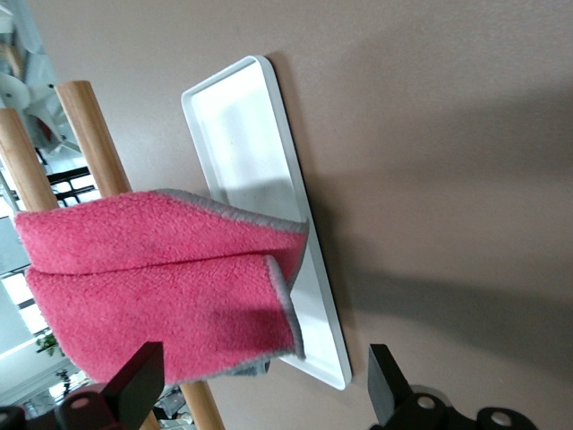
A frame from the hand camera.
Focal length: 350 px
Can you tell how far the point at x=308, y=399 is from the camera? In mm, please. 321 mm.
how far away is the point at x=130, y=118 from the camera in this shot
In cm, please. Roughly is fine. 37 cm.
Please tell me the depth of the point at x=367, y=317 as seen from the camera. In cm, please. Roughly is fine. 22 cm.
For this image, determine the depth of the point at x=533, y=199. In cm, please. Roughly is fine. 13 cm.
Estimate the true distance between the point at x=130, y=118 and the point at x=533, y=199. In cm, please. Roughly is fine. 37 cm.
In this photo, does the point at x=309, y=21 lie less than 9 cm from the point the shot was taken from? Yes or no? No.
